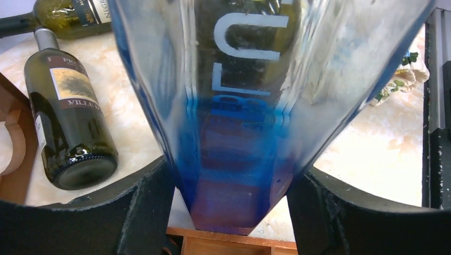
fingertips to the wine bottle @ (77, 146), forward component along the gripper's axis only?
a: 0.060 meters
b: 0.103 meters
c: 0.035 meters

a

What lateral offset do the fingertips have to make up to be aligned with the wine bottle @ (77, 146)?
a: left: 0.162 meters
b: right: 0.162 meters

a

